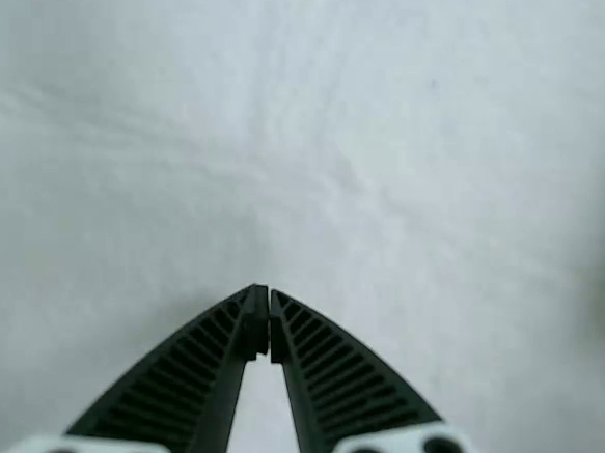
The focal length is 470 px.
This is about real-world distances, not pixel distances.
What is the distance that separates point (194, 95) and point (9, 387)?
103 millimetres

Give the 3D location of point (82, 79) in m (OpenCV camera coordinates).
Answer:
(-0.067, -0.045, 0.141)

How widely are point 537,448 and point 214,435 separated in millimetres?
103

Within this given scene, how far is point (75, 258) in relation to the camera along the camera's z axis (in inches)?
5.47

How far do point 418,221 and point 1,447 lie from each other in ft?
0.465

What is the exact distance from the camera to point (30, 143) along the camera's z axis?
0.140 metres

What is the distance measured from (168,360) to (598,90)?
0.144 meters

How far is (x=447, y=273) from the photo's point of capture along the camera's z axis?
0.461ft

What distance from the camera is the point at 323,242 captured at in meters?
0.140

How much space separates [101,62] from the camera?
14.2 centimetres

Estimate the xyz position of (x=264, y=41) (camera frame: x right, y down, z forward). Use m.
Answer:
(-0.012, -0.056, 0.143)

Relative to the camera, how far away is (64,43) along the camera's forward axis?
0.142m

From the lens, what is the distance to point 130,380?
0.295ft

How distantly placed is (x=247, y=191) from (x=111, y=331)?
0.058 metres

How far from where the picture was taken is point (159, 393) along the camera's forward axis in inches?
3.45

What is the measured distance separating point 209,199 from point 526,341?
103mm

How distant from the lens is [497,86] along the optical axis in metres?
0.144

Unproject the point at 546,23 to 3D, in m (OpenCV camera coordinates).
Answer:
(0.074, -0.062, 0.145)
